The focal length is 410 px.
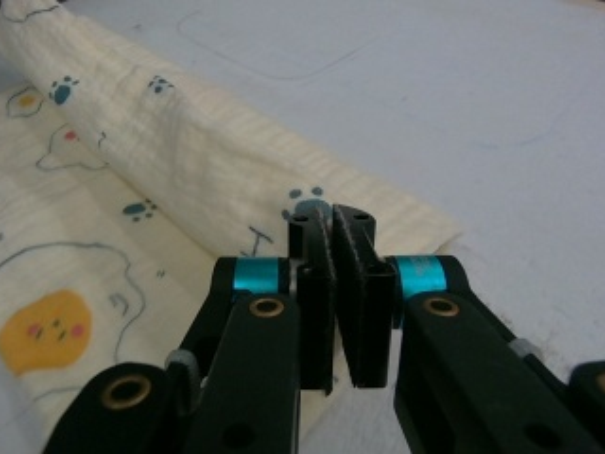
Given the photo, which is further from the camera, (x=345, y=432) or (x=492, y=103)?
(x=492, y=103)

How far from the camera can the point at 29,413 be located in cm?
13.6

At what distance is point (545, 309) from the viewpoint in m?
0.158

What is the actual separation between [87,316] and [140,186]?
0.066 metres

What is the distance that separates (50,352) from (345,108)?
0.192 meters

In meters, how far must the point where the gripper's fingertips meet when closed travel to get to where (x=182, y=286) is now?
0.079

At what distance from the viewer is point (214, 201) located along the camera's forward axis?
0.172m

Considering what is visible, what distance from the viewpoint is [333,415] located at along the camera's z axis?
13.5 centimetres

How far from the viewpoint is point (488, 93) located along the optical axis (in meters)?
0.250

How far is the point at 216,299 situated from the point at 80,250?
131mm

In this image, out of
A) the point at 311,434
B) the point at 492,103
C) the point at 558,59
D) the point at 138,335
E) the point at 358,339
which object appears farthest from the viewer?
the point at 558,59

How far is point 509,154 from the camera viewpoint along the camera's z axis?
215 millimetres

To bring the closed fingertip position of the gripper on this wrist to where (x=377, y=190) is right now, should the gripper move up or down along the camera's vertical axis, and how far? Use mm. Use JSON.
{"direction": "up", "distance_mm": 24}

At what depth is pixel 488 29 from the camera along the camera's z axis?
30.4 cm

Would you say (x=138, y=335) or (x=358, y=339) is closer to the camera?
(x=358, y=339)

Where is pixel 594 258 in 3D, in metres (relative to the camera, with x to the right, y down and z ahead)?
(0.120, 0.013, 0.173)

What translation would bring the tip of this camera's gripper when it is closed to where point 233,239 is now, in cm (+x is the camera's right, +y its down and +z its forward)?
(-3.2, -0.1, 5.2)

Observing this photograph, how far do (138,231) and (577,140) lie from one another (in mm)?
227

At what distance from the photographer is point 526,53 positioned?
0.915 ft

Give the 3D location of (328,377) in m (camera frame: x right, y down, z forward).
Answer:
(0.005, 0.029, 0.079)

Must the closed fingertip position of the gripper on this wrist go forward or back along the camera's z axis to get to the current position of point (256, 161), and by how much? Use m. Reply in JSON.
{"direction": "forward", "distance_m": 0.058}

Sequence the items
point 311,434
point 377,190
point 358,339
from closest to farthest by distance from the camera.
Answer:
1. point 358,339
2. point 311,434
3. point 377,190

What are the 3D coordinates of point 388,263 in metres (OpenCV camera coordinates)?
(0.017, 0.007, 0.081)

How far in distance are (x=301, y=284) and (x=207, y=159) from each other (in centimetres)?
11.4

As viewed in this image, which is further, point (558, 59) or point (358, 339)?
point (558, 59)

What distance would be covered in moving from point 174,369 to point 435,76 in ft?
0.844

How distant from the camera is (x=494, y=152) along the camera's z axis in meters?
0.216
